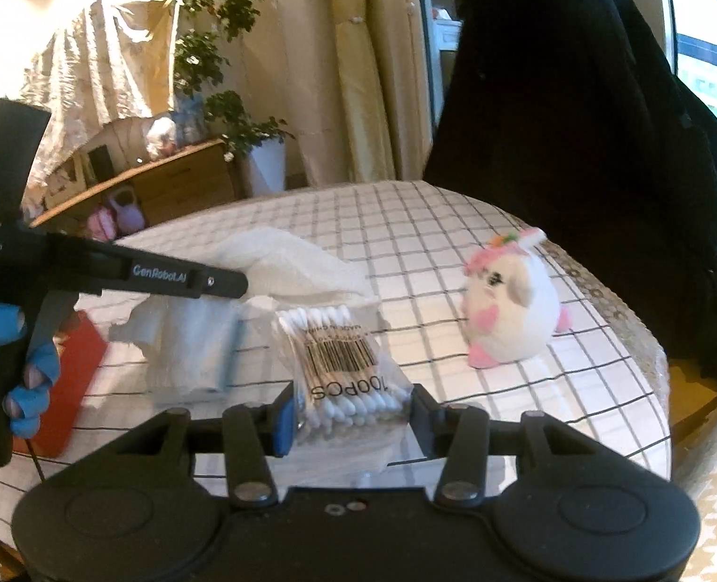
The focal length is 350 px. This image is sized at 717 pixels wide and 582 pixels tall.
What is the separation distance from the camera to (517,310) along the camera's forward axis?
0.232 metres

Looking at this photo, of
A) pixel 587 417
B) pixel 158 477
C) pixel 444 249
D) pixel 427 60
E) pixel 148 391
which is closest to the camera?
pixel 158 477

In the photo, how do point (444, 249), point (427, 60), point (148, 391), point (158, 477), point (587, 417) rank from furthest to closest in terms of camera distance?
1. point (427, 60)
2. point (444, 249)
3. point (148, 391)
4. point (587, 417)
5. point (158, 477)

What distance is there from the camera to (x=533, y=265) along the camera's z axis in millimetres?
228

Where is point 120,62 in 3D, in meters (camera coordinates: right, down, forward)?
(-1.161, -1.135, 1.131)

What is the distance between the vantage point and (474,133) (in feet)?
1.954

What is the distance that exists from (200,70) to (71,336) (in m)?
1.552

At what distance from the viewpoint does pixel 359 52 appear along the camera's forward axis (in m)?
1.243

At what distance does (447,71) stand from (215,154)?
1.133 metres

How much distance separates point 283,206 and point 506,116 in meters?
0.431

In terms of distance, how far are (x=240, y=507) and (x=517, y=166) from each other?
61.9cm

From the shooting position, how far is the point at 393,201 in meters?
0.553

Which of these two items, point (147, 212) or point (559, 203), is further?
point (147, 212)

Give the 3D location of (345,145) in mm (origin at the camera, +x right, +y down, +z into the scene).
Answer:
(-64, -710, 1595)

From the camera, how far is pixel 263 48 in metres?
1.390

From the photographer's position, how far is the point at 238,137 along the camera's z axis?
4.836 feet

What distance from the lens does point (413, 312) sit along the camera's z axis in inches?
12.99

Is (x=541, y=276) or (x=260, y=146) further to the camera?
(x=260, y=146)

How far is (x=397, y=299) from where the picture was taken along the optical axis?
349 millimetres

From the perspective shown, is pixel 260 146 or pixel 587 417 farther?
pixel 260 146

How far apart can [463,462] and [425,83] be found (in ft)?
5.096

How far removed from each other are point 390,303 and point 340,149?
56.93 inches

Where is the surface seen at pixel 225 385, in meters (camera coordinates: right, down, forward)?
(-0.117, 0.083, 0.285)
